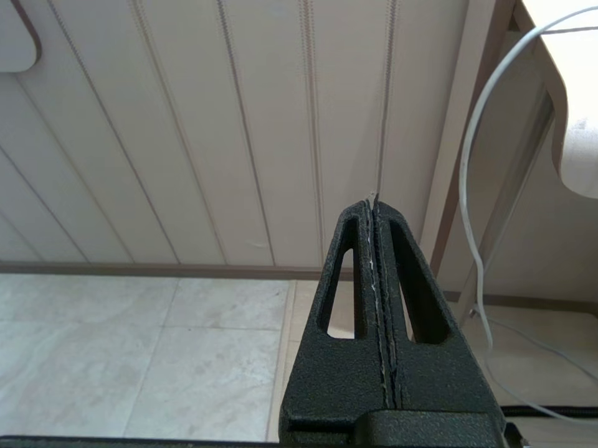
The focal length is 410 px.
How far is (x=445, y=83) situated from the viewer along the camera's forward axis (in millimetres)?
592

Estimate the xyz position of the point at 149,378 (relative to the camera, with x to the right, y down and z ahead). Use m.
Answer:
(-0.307, 0.320, 0.856)

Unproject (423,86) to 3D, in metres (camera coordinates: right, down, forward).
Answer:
(0.189, -0.209, 0.600)

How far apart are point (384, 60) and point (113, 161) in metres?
0.52

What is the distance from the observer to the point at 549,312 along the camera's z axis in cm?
87.4

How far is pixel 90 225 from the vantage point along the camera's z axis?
92.1 cm

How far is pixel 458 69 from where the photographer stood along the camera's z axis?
1.782 feet

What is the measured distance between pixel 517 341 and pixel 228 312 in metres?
0.65

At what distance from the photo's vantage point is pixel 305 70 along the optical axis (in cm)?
60.7

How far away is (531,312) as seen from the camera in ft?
2.89

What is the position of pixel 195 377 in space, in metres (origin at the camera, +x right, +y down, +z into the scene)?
(-0.210, 0.317, 0.843)

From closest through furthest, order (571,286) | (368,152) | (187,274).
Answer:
1. (368,152)
2. (571,286)
3. (187,274)

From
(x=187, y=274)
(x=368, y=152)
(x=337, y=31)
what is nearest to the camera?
(x=337, y=31)

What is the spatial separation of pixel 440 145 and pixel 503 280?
38.8 centimetres

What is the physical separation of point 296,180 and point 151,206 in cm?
31.2

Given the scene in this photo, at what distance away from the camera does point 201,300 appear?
3.153ft

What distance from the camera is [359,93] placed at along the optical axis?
622mm

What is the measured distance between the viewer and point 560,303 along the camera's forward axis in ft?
2.87

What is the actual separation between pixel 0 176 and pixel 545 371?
117.3 cm

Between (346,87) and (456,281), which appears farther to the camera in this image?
(456,281)

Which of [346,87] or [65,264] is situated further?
[65,264]

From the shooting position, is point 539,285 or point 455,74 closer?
point 455,74

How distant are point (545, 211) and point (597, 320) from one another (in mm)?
365
